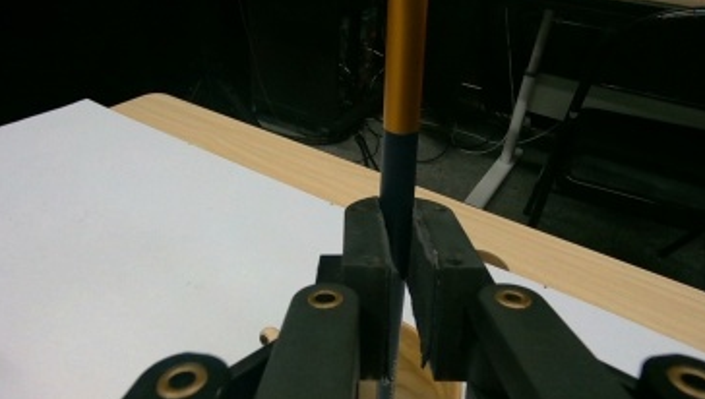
How far does the thin utensil handle lie from the point of view of this shot? Report lengths in cm.
8 centimetres
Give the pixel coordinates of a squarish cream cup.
I'd need a view that shows the squarish cream cup, and this one doesn't.
